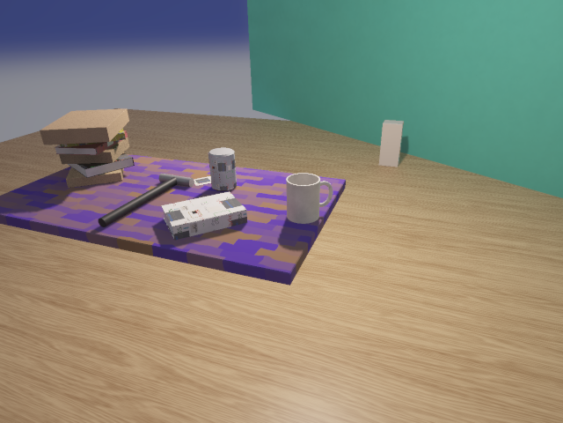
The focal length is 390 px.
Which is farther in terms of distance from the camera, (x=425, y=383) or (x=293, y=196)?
(x=425, y=383)

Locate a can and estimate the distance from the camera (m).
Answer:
(223, 169), 1.104 m

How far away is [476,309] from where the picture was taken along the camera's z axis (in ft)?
6.71

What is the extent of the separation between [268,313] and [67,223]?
50.04 inches

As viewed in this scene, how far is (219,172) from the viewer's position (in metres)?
1.11

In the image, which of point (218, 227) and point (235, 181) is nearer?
point (218, 227)

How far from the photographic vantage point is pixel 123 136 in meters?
1.23

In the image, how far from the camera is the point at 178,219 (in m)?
0.91

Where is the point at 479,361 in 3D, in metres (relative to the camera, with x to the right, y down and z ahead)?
(0.877, 0.663, 1.744)

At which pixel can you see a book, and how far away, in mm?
(203, 215), 926 mm

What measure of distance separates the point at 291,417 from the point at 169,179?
1.02m

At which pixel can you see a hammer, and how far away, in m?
(145,197), 1.061 m

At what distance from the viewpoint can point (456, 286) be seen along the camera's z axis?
2.22 metres

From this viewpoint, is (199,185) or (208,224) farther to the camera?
(199,185)

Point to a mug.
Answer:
[304, 197]

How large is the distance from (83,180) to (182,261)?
53.9cm

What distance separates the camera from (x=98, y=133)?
3.697 ft

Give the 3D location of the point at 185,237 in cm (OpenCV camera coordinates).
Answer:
(-22.1, 6.0, 90.5)

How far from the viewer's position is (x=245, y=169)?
4.249 feet

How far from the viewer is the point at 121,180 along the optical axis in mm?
1222

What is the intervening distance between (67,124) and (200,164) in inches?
16.15
